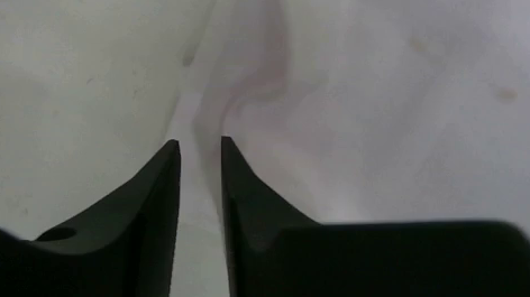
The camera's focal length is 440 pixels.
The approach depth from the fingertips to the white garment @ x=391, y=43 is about 0.057 meters.
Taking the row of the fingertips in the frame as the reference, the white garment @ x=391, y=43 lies above it.
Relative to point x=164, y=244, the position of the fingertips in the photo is higher.
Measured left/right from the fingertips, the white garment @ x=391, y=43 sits 0.082 meters right.
